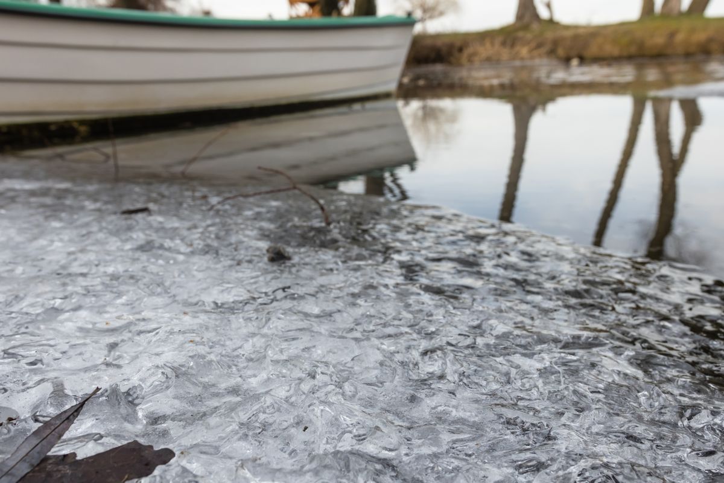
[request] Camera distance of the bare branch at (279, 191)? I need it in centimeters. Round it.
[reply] 110 centimeters
